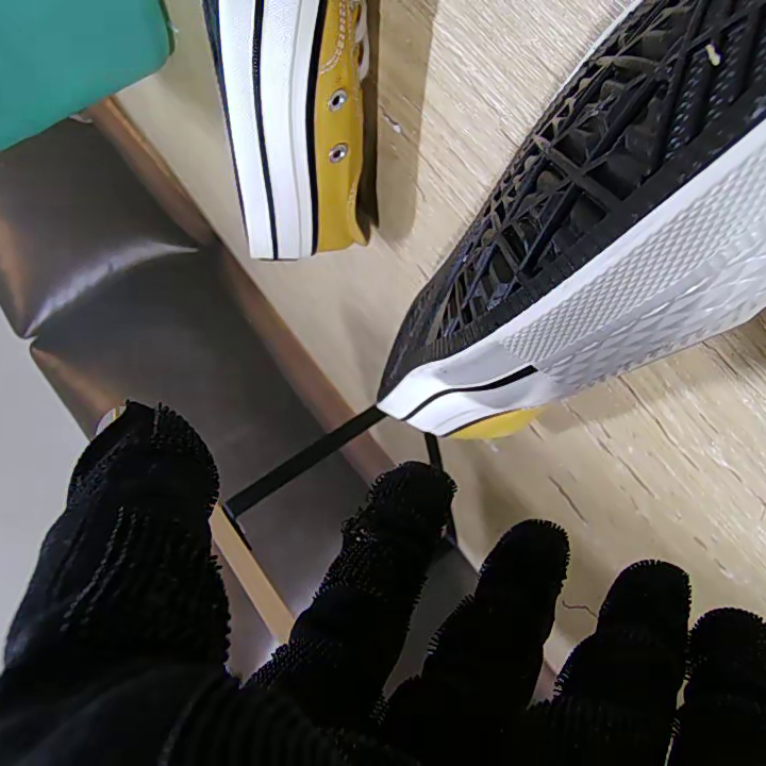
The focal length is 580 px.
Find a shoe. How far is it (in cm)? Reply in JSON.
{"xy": [289, 44], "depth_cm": 20.4}
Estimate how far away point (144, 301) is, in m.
0.587
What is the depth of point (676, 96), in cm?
9.2
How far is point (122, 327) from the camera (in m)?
0.576
